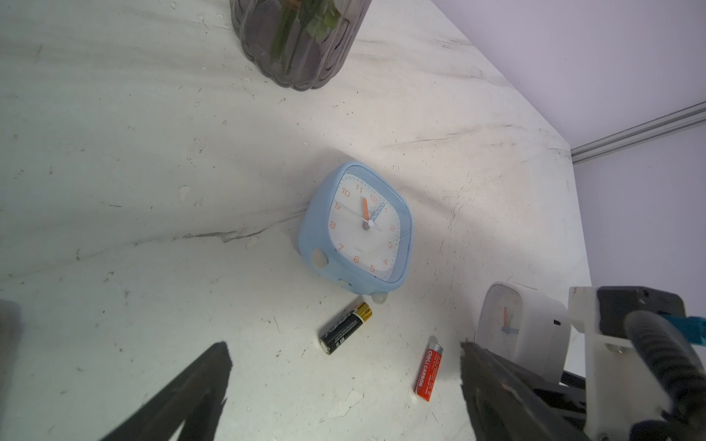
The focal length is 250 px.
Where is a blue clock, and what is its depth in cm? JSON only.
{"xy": [356, 224], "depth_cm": 20.0}
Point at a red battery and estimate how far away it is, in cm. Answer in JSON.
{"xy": [432, 355], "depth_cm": 24.7}
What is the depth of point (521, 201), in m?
0.44
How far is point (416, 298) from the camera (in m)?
0.26
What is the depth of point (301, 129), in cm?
23.2
